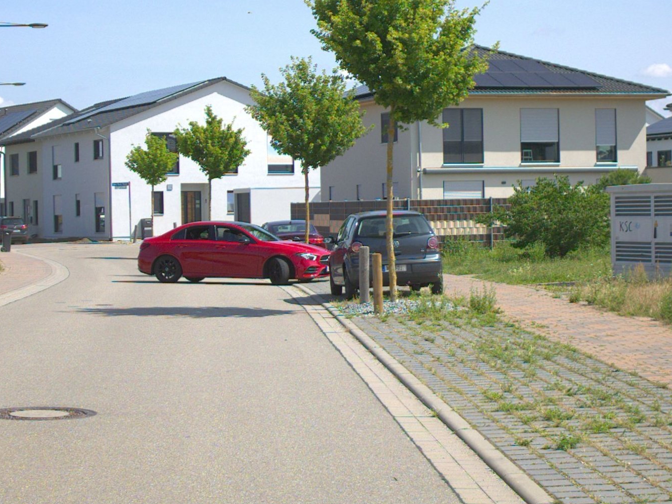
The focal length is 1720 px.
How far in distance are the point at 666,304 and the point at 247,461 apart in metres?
12.3

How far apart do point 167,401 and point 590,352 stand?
5221 mm

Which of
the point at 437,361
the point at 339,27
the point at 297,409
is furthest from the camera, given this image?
the point at 339,27

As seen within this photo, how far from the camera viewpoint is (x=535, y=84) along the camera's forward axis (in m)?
65.8

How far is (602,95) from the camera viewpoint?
2618 inches

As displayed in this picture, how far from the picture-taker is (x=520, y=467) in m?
10.4

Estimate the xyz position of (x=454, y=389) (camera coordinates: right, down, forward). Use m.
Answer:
(0.99, 1.15, 14.58)

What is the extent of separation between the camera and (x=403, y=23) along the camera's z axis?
25.3m

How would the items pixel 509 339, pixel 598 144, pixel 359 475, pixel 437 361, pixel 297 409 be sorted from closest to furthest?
pixel 359 475
pixel 297 409
pixel 437 361
pixel 509 339
pixel 598 144

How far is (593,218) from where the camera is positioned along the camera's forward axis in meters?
42.7

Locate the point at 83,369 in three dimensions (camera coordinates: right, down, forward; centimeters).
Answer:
(-249, 115, 1693)

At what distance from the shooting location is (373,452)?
11.1 metres

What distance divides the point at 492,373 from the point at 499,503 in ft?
20.8

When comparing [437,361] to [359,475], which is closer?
[359,475]

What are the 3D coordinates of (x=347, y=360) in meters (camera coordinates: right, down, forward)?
(0.12, 1.12, 17.92)

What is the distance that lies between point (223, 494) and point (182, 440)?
219 centimetres

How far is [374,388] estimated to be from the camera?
15135mm

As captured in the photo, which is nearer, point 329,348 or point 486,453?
point 486,453

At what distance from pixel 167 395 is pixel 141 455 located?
333 cm

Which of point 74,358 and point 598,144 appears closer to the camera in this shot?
point 74,358

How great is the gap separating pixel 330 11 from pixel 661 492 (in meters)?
16.9

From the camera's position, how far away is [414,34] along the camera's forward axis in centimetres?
2472

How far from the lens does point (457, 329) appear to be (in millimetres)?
21242
